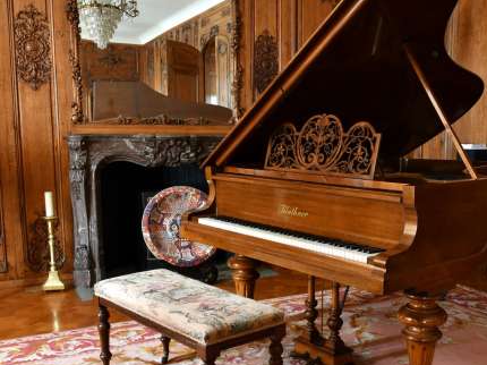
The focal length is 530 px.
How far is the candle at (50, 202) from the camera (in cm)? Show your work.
Opposite edges: (48, 191), (50, 217)
Real size ≈ 19.6 cm
Size in the image = √((50 - 48)² + (217 - 191)²) = 26 px
Depth = focal length · real size / size in the image = 530 · 19.6 / 26 = 399.5 cm
